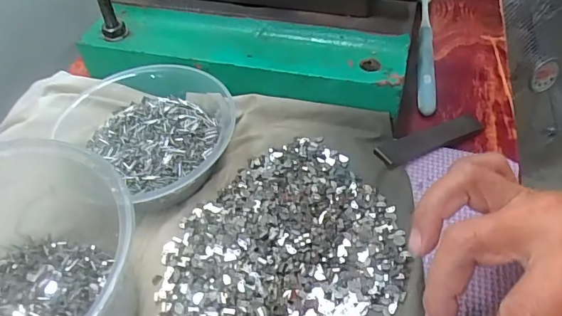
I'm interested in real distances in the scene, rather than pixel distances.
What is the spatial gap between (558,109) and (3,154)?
122.6 cm

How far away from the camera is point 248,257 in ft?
0.844

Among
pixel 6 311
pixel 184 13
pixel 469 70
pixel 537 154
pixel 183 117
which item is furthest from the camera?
pixel 537 154

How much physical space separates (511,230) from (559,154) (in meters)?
1.351

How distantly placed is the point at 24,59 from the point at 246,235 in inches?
17.38

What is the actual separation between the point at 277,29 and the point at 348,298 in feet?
0.677

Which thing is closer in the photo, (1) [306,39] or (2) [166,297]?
(2) [166,297]

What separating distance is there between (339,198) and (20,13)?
474mm

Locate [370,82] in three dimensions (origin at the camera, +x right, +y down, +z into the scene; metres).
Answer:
(0.062, -0.053, 0.315)

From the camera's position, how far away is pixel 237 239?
0.266m

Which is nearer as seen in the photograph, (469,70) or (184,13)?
(184,13)

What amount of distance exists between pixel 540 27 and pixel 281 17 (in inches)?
41.08

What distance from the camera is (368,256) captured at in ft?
0.867

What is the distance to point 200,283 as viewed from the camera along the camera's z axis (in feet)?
0.834

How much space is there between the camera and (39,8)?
0.547 meters

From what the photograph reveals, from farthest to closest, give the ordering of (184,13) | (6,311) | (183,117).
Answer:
(184,13), (183,117), (6,311)

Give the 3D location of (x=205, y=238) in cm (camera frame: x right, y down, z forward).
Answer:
(-4.6, 4.9, 27.3)

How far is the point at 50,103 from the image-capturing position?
355 mm

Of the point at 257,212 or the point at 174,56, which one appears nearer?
the point at 257,212

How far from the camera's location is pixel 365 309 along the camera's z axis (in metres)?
0.248

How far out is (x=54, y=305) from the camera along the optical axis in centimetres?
24.4

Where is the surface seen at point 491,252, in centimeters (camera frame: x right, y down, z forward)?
(9.4, 4.2, 20.1)

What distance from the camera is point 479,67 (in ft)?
1.340
